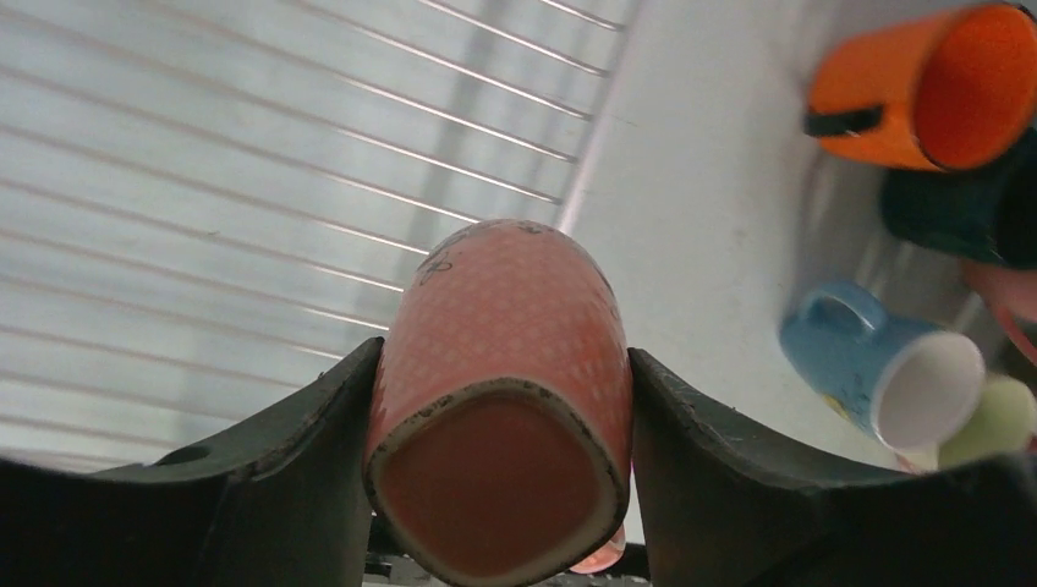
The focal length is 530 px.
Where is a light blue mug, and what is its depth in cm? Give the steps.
Pixel: (920, 409)
Edge pixels: (853, 422), (902, 318)
Size in pixels = sqrt((902 - 853)**2 + (422 - 318)**2) = 115 px
Physical size ~ 7.2 cm
Distance from the camera = focal length * physical size / size in pixels = 530 * 7.2 / 115 = 33.2 cm
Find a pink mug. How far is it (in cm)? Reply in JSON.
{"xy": [1005, 286], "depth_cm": 39.6}
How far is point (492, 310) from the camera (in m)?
0.103
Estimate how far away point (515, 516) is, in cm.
9.5
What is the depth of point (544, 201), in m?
0.337
